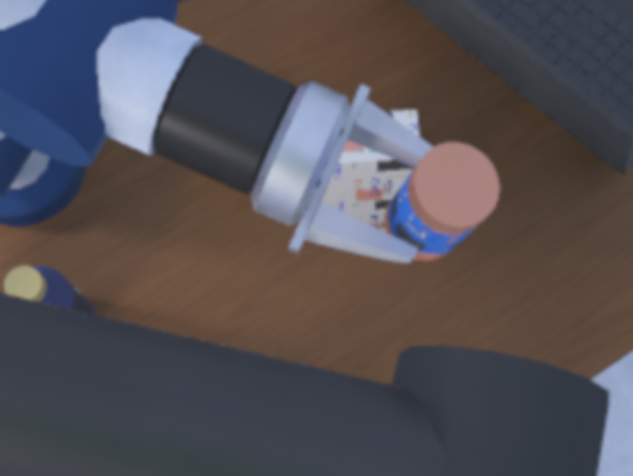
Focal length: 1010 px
> Camera-wise, the laptop located at column 560, row 3 or the bottle located at column 443, row 198, which is closer?
The bottle.
> How far away does point column 216, row 28 sit from the point where this was shot? No need to be exact.
105 cm.
> How much distance separates the camera from point column 602, row 461? No need to be exact.
163 cm.
> Distance of point column 432, row 88 from the lens? No need to be exact.
102 cm.
> Would you say point column 23, row 230 sits under 200 cm away from the camera?
Yes.
> Point column 441, row 185 is how far from the camera? No need to be exact.
54 cm.
> Say whether point column 221, row 425 sits closer to the lens than point column 198, row 106 does.
Yes.
> distance from the laptop located at column 560, row 3 to the bottle located at column 443, row 198? No need to be exact.
57 cm.
